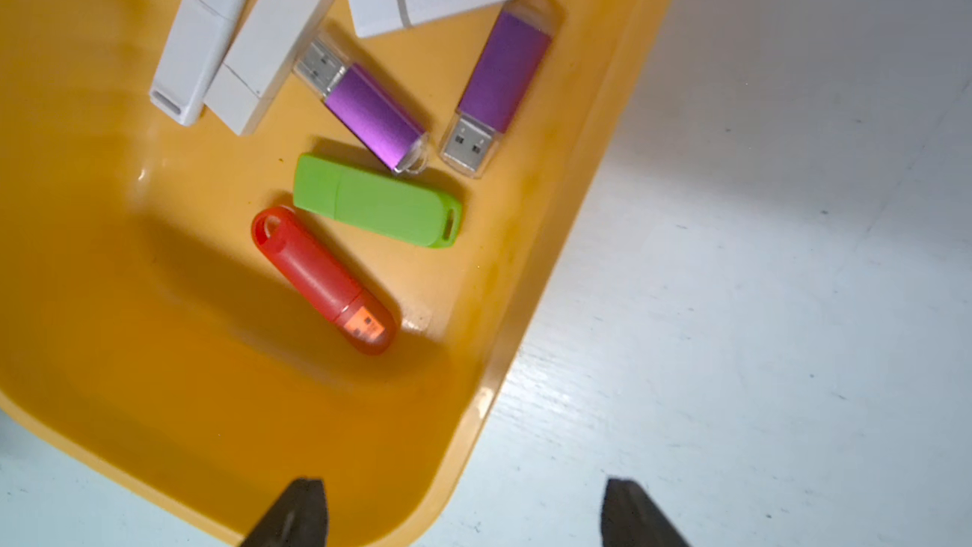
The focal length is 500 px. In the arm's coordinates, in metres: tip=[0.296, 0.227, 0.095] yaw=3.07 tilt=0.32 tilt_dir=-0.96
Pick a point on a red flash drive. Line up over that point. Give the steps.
Red flash drive: pixel (302, 259)
Spot straight below the gripper: (473, 423)
Error right in the image ~ -0.070 m
Error up in the image ~ 0.018 m
Image right, in the arm's axes = (cos(yaw), sin(yaw)) = (cos(3.07), sin(3.07)) = (-0.997, 0.072)
Image up, in the arm's axes = (-sin(yaw), cos(yaw)) = (-0.072, -0.997)
Move = error right * image right + error up * image up = -0.070 * (-0.997, 0.072) + 0.018 * (-0.072, -0.997) = (0.068, -0.023) m
Target = tip + move = (0.296, 0.227) + (0.068, -0.023) = (0.364, 0.204) m
Distance to move = sqrt(0.068**2 + (-0.023)**2) = 0.072 m
Already lined up (within 0.02 m)? 0.072 >= 0.02, so no
